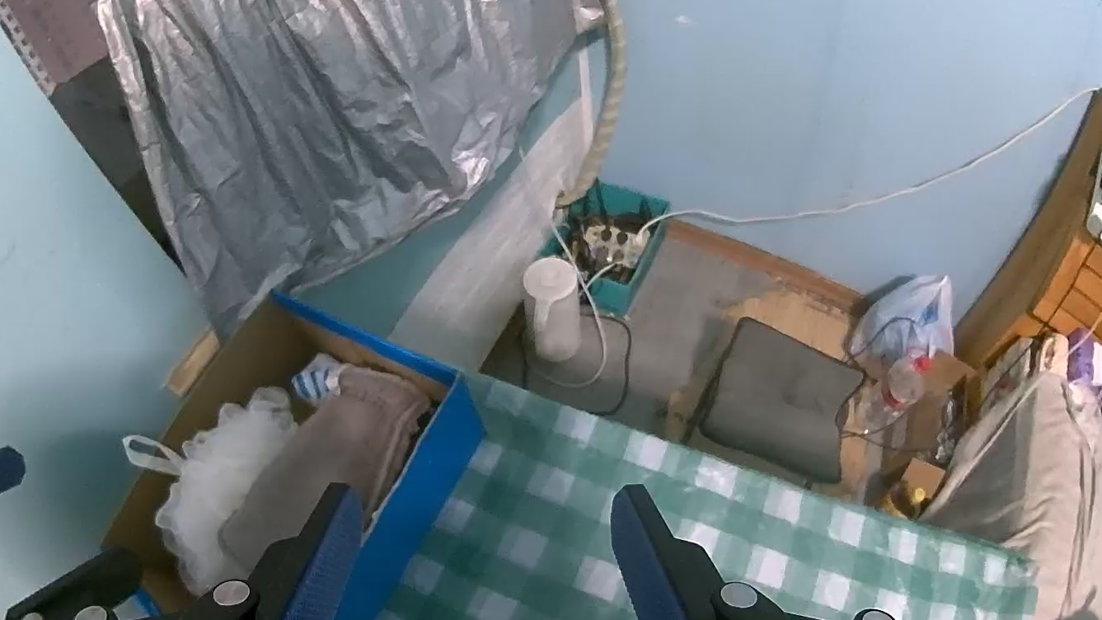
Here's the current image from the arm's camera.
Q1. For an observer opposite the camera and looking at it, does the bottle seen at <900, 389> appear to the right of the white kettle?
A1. no

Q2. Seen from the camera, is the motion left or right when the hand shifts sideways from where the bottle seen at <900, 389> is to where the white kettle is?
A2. left

